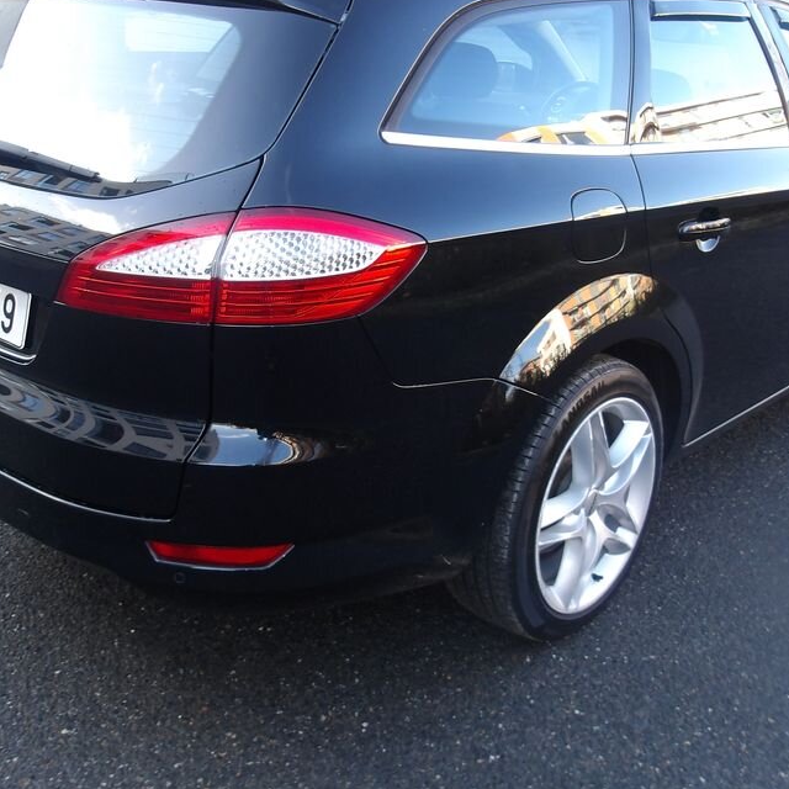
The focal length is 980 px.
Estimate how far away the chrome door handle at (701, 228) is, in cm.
227.3
